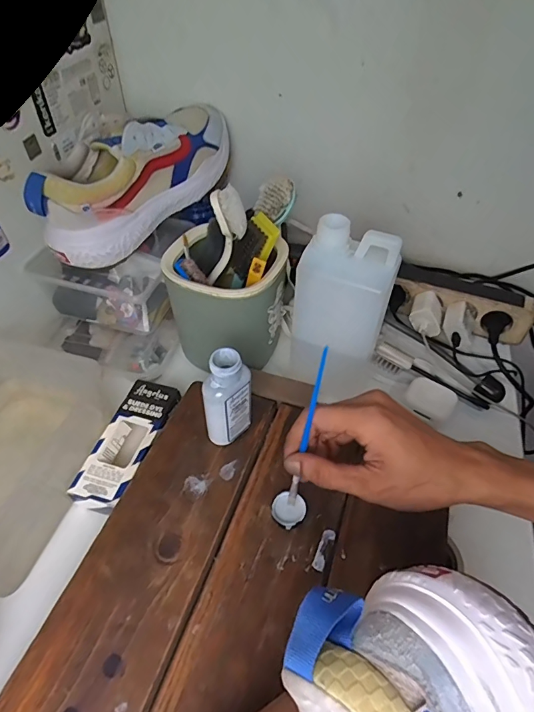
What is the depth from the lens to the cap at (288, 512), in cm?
37.8
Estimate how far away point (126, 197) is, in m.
0.47
